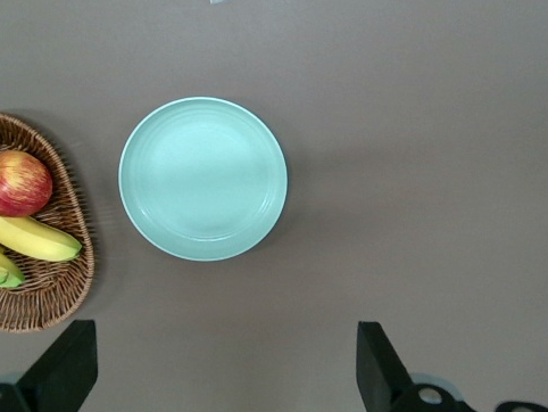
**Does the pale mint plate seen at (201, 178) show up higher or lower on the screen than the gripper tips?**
higher

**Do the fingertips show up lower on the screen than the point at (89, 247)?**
yes

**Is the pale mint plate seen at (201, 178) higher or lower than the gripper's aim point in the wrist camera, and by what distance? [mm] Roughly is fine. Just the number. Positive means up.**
+13

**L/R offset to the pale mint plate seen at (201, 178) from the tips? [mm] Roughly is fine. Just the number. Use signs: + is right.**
-56

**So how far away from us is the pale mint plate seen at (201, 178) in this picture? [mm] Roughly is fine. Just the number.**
537

